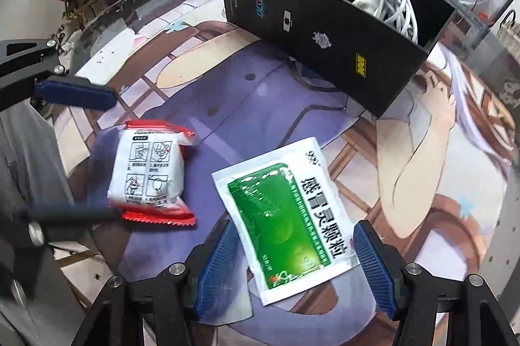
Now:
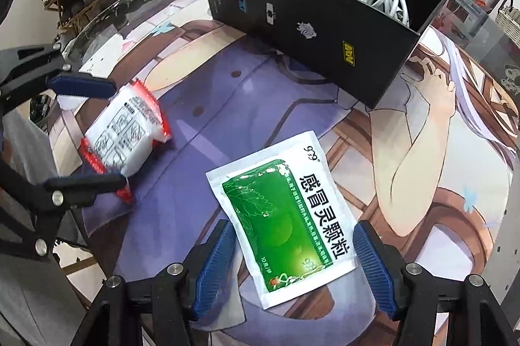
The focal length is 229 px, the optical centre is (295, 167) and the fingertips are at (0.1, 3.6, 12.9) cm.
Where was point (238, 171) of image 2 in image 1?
[243, 172]
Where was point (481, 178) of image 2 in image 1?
[477, 188]
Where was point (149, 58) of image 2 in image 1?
[162, 55]
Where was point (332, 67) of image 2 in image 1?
[343, 76]
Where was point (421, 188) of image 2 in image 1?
[421, 193]
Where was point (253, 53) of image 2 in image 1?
[267, 58]
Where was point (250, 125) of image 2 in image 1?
[264, 127]
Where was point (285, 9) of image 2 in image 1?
[302, 18]
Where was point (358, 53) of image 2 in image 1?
[370, 65]
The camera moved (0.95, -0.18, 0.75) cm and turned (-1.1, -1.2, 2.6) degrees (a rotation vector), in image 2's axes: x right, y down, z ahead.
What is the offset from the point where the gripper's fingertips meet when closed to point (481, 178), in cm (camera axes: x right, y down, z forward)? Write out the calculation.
In image 1: (477, 188)
Lens distortion: too large to triangulate
Depth ≈ 14.1 cm
Right of the camera ≈ 15.3 cm
Down from the camera ≈ 0.9 cm
Offset = (right, down, depth) − fingertips = (15.3, 0.9, 14.1) − (0.1, 3.6, 12.9) = (15.2, -2.7, 1.2) cm
Between the fingers? no
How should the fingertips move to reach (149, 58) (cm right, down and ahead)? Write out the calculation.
In image 1: (162, 55)
Lens distortion: too large to triangulate
Depth ≈ 15.9 cm
Right of the camera ≈ -13.2 cm
Down from the camera ≈ -9.9 cm
Offset = (right, down, depth) − fingertips = (-13.2, -9.9, 15.9) − (0.1, 3.6, 12.9) = (-13.3, -13.5, 3.0) cm
Between the fingers? no
